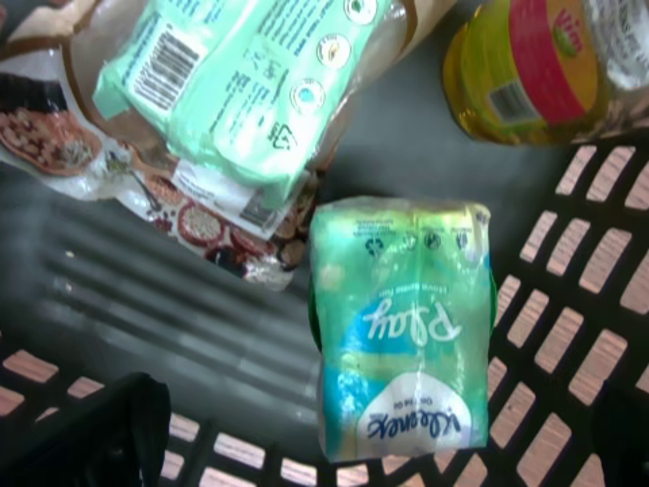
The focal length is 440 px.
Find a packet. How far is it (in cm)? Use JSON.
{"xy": [399, 249], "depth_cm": 11.8}
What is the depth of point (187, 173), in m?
0.180
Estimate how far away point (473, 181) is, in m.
0.232
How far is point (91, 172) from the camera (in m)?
0.184
